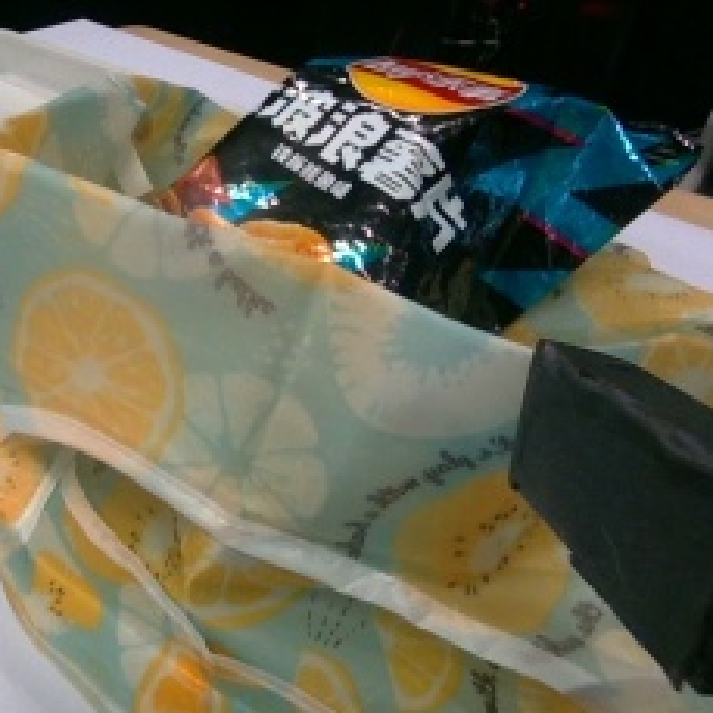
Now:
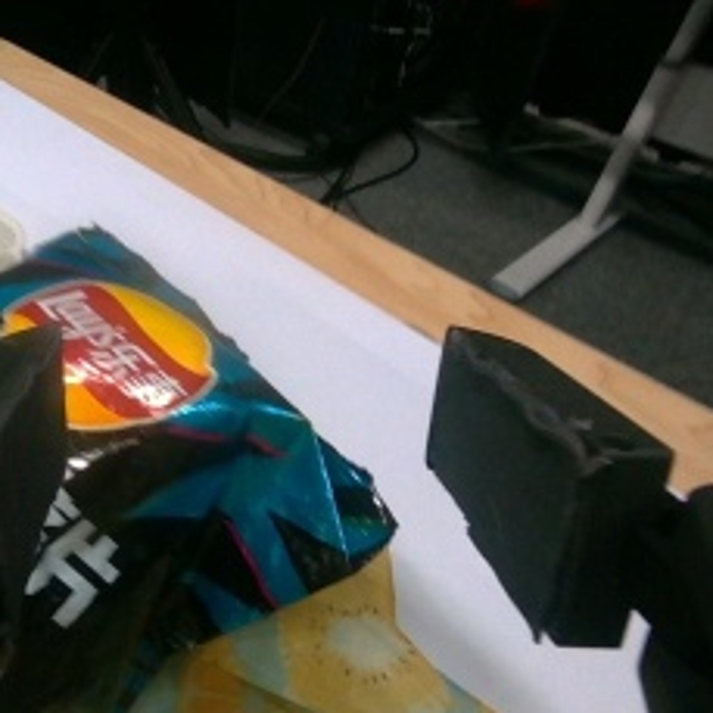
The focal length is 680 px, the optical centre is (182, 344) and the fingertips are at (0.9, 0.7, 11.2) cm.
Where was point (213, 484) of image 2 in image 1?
[522, 175]
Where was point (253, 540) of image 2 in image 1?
[555, 217]
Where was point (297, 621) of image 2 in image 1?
[594, 281]
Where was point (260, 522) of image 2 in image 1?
[562, 201]
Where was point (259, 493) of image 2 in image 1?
[559, 181]
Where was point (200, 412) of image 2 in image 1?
[525, 101]
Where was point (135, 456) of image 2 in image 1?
[481, 127]
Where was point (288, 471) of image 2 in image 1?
[586, 155]
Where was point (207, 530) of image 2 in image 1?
[511, 225]
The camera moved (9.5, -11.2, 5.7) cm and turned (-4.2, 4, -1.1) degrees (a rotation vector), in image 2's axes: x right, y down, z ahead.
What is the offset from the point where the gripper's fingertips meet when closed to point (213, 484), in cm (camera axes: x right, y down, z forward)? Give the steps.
Same point in image 1: (522, 175)
Lens distortion: small
Corrected for the turn = (522, 175) rotated by (4.2, -4, 1.1) degrees = (474, 133)
Disparity in y = 133 - 484 = -351 px
Pixels from centre = 133 - 344 = -211 px
Depth = (focal length * move down - pixels from centre * move ahead) / disparity = (680 * (-11.2) - (-211) * 5.7) / (-351) = (-7616 - (-1202.7)) / (-351) = -6413.3 / (-351) = 18.3 cm
Right of the camera = (x - centre x) * depth / focal length = (213 - 182) * 18.3 / 680 = 0.8 cm
Down from the camera = (y - centre y) * depth / focal length = (484 - 344) * 18.3 / 680 = 3.8 cm
Offset = (right, down, depth) - fingertips = (0.8, 3.8, 18.3) - (0.9, 0.7, 11.2) = (-0.1, 3.1, 7.1) cm
Between the fingers? no
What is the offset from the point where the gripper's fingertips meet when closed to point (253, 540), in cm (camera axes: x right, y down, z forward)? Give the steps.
Same point in image 1: (555, 217)
Lens distortion: small
Corrected for the turn = (555, 217) rotated by (4.2, -4, 1.1) degrees = (503, 177)
Disparity in y = 177 - 540 = -363 px
Pixels from centre = 177 - 344 = -167 px
Depth = (focal length * move down - pixels from centre * move ahead) / disparity = (680 * (-11.2) - (-167) * 5.7) / (-363) = (-7616 - (-951.9)) / (-363) = -6664.1 / (-363) = 18.4 cm
Right of the camera = (x - centre x) * depth / focal length = (253 - 182) * 18.4 / 680 = 1.9 cm
Down from the camera = (y - centre y) * depth / focal length = (540 - 344) * 18.4 / 680 = 5.3 cm
Offset = (right, down, depth) - fingertips = (1.9, 5.3, 18.4) - (0.9, 0.7, 11.2) = (1.0, 4.6, 7.2) cm
Between the fingers? no
